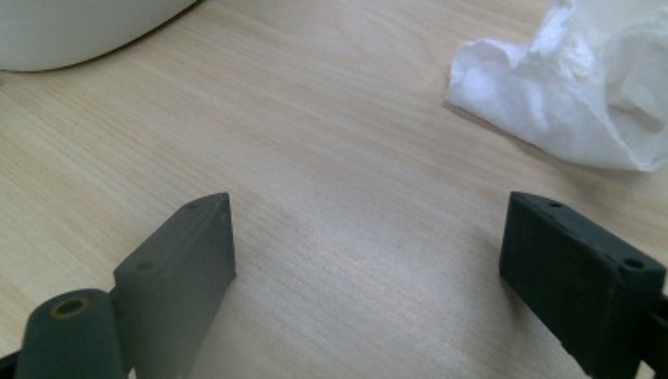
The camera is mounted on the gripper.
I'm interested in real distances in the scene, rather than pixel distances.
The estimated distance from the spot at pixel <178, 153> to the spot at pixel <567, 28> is 0.130 m.
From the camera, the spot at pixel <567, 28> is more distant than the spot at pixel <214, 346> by 0.021 m.
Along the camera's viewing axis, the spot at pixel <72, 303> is 0.057 m out.
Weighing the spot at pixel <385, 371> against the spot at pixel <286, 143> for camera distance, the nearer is the spot at pixel <385, 371>.
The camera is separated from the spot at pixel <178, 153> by 0.125 m.
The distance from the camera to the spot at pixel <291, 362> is 0.094 m.
